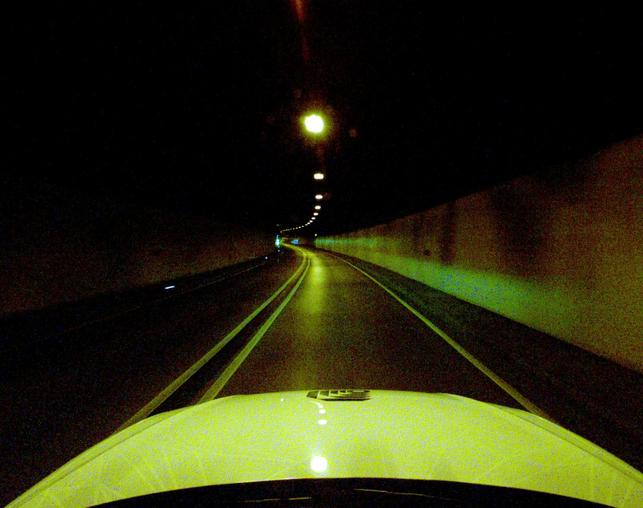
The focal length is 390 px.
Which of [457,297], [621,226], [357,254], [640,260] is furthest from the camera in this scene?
[357,254]

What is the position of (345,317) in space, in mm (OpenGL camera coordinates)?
(530, -1301, -8045)

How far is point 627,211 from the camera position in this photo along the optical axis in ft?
14.1

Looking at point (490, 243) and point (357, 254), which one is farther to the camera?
point (357, 254)

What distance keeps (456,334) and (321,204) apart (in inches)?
1105

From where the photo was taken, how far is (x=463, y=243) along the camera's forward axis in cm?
979

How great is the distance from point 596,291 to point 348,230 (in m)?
40.7

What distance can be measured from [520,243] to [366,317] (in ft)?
10.7

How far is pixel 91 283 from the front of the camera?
10.2 metres

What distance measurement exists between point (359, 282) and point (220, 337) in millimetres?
9180

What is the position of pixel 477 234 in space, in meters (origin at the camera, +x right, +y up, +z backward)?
(3.65, 0.45, -8.82)

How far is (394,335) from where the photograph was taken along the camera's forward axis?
6.47 metres

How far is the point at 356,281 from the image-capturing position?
1560 cm

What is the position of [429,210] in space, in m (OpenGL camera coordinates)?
(3.79, 1.47, -13.20)

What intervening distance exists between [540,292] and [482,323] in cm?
106

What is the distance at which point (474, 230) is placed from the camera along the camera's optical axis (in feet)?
29.8

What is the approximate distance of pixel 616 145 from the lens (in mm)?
4477

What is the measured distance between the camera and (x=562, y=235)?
220 inches

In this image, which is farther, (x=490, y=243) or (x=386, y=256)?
(x=386, y=256)

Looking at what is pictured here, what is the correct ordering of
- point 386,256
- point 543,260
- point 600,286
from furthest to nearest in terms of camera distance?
point 386,256, point 543,260, point 600,286

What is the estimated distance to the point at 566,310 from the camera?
5.46 metres

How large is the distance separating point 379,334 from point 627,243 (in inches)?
146

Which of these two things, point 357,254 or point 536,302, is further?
point 357,254
